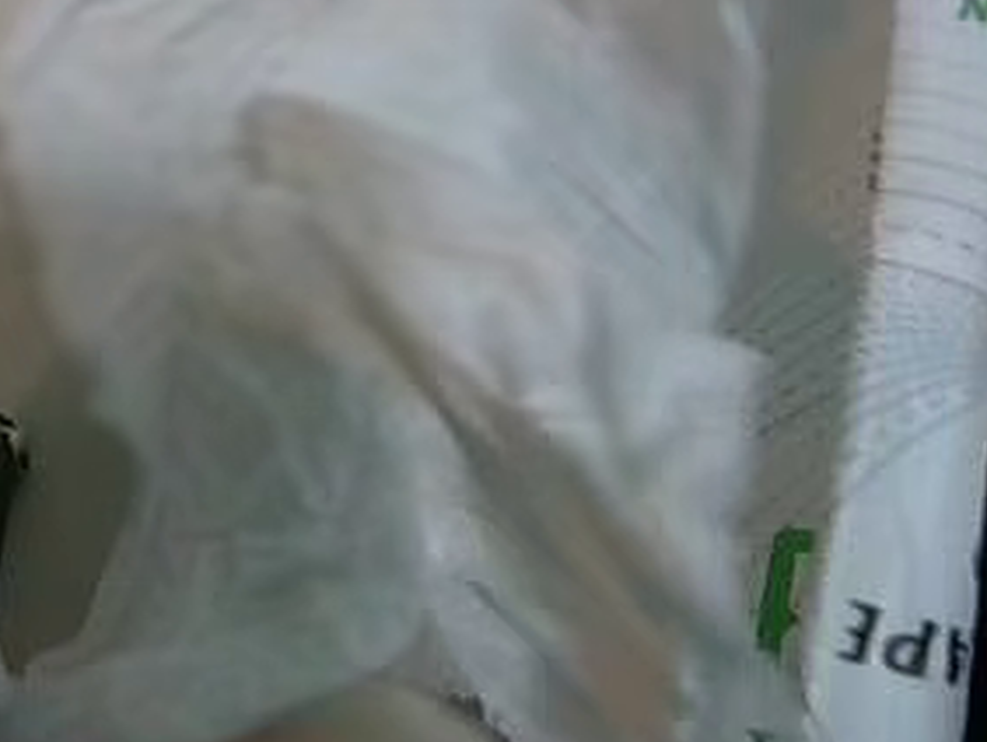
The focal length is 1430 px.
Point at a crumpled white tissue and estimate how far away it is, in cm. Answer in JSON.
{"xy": [362, 393], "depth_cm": 8.9}
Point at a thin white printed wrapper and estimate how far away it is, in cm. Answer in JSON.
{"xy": [887, 288], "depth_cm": 8.7}
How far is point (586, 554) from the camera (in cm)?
8.3
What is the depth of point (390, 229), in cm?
9.0
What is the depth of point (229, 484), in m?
0.096
